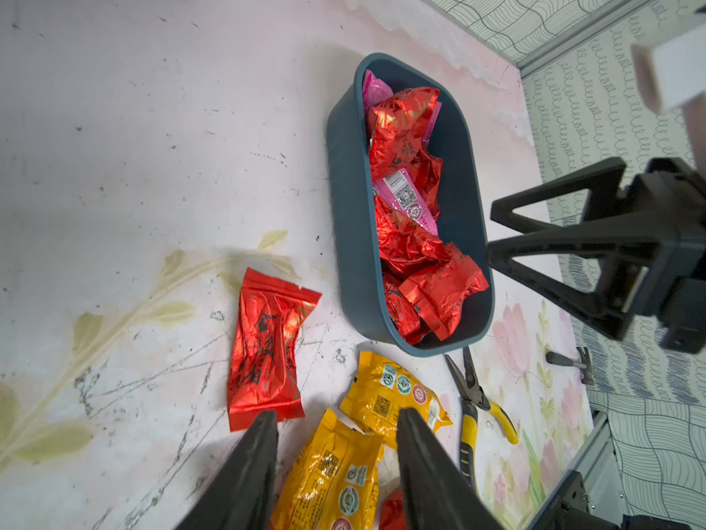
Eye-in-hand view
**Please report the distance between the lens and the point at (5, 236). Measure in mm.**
144 mm.

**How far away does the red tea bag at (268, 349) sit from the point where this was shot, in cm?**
20.7 cm.

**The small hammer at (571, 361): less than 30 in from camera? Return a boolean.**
True

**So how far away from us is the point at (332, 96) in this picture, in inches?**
12.0 in.

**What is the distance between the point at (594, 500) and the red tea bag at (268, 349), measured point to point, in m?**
0.652 m.

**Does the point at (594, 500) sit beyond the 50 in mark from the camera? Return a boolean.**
False

